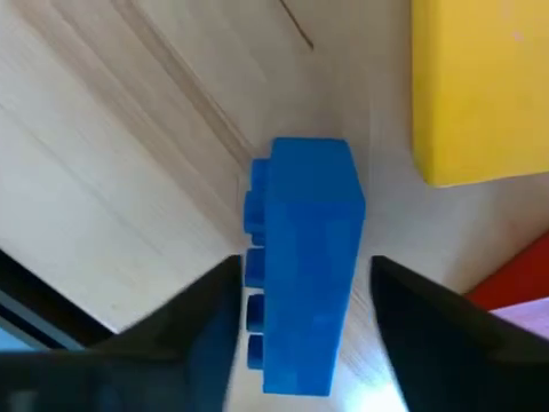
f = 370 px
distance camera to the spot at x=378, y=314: 4 inches
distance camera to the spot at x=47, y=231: 5 inches
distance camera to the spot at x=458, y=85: 3 inches
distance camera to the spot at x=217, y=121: 4 inches
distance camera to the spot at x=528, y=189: 4 inches
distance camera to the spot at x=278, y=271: 3 inches
